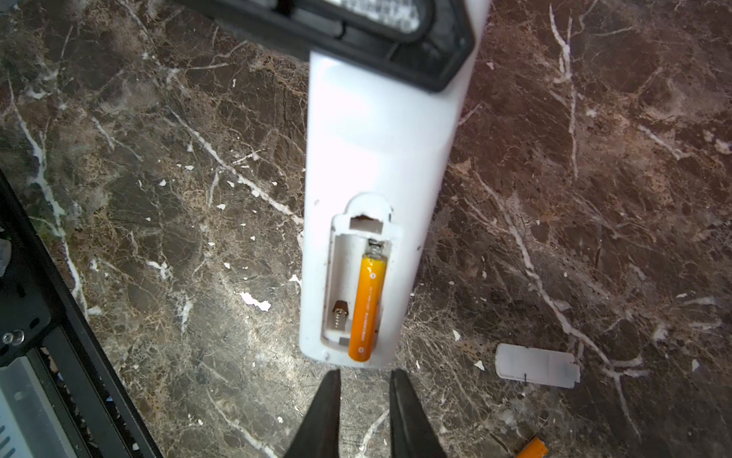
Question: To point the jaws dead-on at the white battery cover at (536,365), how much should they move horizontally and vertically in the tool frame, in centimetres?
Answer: Right: 14.3 centimetres and down: 9.3 centimetres.

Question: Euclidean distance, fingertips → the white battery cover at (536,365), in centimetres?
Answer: Roughly 18.8 centimetres.

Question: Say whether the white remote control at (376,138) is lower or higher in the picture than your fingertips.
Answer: Higher.

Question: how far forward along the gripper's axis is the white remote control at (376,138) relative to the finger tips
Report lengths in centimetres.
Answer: Roughly 2.4 centimetres.

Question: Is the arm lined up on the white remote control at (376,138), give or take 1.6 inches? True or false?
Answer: False.

